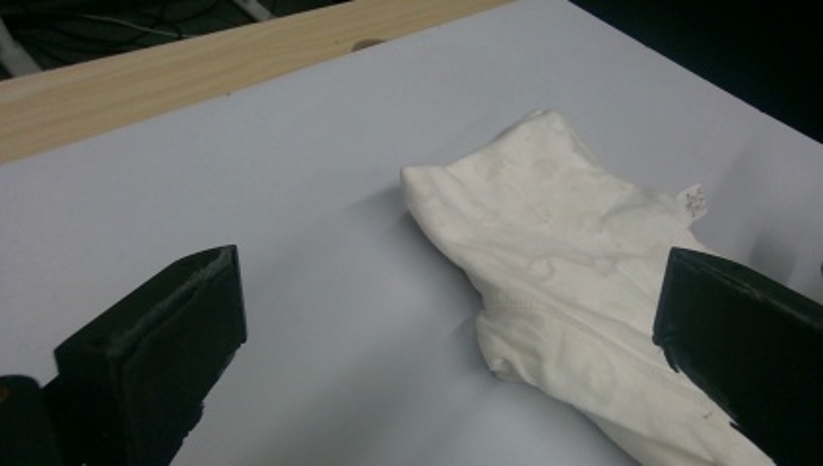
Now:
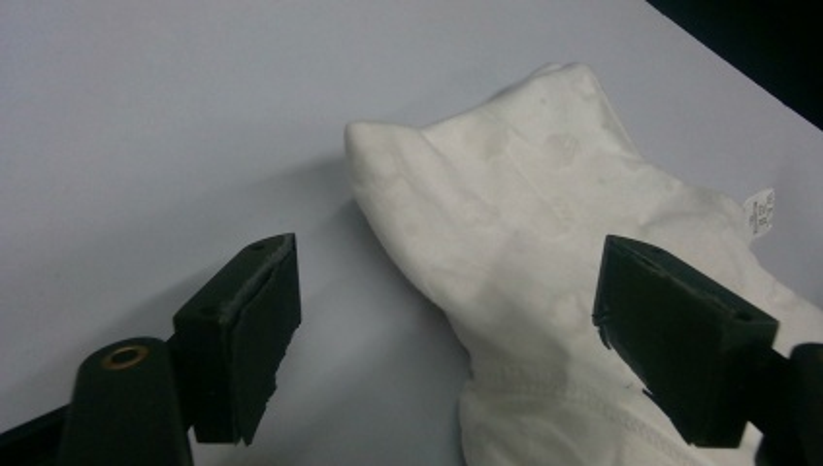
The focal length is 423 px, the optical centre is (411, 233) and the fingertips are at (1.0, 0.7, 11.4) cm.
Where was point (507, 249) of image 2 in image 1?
[503, 234]
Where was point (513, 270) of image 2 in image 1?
[506, 246]
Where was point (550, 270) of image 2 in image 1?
[531, 246]
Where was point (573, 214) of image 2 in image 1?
[551, 212]
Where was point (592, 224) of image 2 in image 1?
[565, 217]
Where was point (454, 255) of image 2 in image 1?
[468, 238]
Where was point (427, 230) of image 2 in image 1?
[452, 224]
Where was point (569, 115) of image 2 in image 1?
[547, 146]
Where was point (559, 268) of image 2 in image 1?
[538, 245]
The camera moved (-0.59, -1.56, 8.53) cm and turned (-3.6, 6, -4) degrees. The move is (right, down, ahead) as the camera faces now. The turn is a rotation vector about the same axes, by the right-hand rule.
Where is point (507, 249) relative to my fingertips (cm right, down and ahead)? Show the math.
Match in image 1: (503, 234)
Lens distortion: small
With the camera's turn undone = (503, 234) rotated by (3.6, -6, 4) degrees = (458, 212)
Shift in x = 458 - 507 = -49 px
Pixels from centre = 458 - 411 = 47 px
Depth = (focal length × move right - pixels from centre × move ahead) / shift = (423 × (-0.59) - 47 × 8.53) / (-49) = (-249.57 - 400.91) / (-49) = -650.48 / (-49) = 13.3 cm
Right of the camera = (x - centre x) × depth / focal length = (507 - 411) × 13.3 / 423 = 3.0 cm
Down from the camera = (y - centre y) × depth / focal length = (249 - 233) × 13.3 / 423 = 0.5 cm
Offset = (right, down, depth) - fingertips = (3.0, 0.5, 13.3) - (1.0, 0.7, 11.4) = (2.0, -0.2, 1.9) cm
Would the fingertips close on that exact spot? no
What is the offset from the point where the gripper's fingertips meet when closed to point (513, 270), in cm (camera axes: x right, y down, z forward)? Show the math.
Match in image 1: (506, 246)
Lens distortion: small
With the camera's turn undone = (506, 246) rotated by (3.6, -6, 4) degrees = (460, 224)
Shift in x = 460 - 513 = -53 px
Pixels from centre = 460 - 411 = 49 px
Depth = (focal length × move right - pixels from centre × move ahead) / shift = (423 × (-0.59) - 49 × 8.53) / (-53) = (-249.57 - 417.97) / (-53) = -667.54 / (-53) = 12.6 cm
Right of the camera = (x - centre x) × depth / focal length = (513 - 411) × 12.6 / 423 = 3.0 cm
Down from the camera = (y - centre y) × depth / focal length = (270 - 233) × 12.6 / 423 = 1.1 cm
Offset = (right, down, depth) - fingertips = (3.0, 1.1, 12.6) - (1.0, 0.7, 11.4) = (2.0, 0.4, 1.2) cm
Would the fingertips close on that exact spot? maybe
